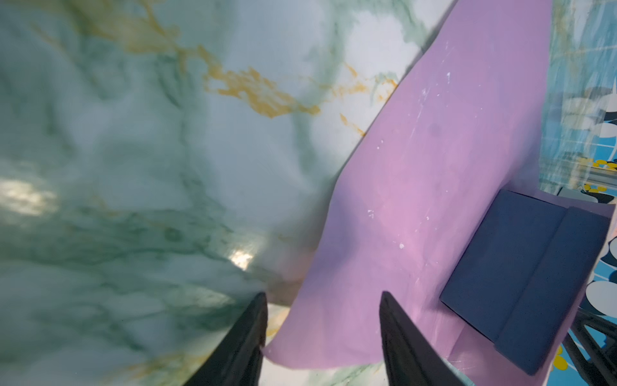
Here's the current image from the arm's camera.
Query: For alignment with the navy gift box seen at 521,273, would you move the gripper left or right?
Result: right
Query: if the hand moves 3 cm straight ahead, does it still fall short of the navy gift box seen at 521,273
Answer yes or no.
Result: Yes
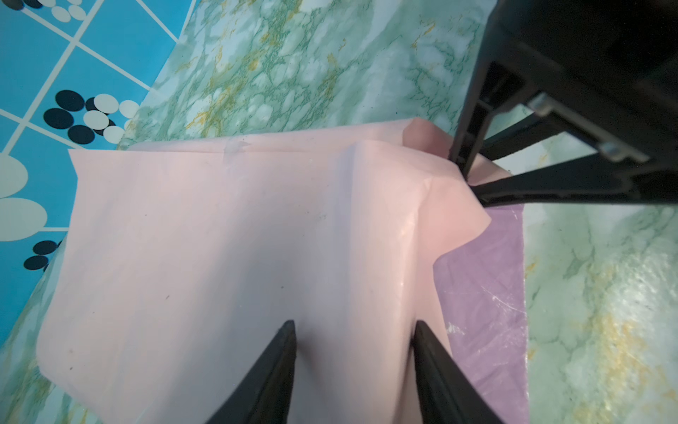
Query: For alignment with the lilac strip seen at 484,294, would you move the gripper left or right?
Result: right
Query: if the hand moves 2 cm straight ahead, does it still fall short of the lilac strip seen at 484,294
Answer yes or no.
Result: Yes
